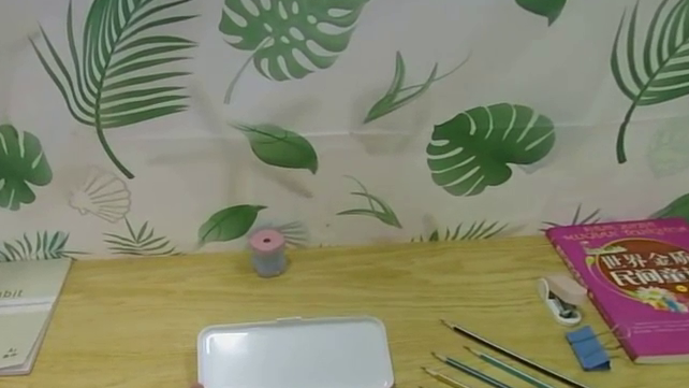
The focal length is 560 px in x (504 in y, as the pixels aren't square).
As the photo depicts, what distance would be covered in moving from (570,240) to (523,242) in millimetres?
54

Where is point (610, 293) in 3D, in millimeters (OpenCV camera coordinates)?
(298, 127, 700)

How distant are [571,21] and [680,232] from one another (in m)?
0.372

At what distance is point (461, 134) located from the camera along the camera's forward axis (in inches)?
26.51

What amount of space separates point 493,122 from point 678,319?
30.7 cm

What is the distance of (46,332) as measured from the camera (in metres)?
0.623

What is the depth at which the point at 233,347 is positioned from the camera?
57.1 cm

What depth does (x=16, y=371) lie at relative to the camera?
22.55 inches

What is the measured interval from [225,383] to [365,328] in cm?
16.1

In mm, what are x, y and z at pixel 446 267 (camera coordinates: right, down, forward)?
(127, 106, 749)

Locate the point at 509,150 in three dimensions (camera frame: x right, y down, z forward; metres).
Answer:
(0.186, -0.055, 0.698)

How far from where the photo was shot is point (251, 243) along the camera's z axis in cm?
71.3

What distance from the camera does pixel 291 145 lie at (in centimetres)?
64.7

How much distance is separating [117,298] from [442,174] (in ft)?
1.467

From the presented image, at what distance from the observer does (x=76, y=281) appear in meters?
0.702

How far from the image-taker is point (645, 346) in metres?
0.642

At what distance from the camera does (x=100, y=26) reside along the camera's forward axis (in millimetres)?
519

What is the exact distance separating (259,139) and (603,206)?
46.4 cm
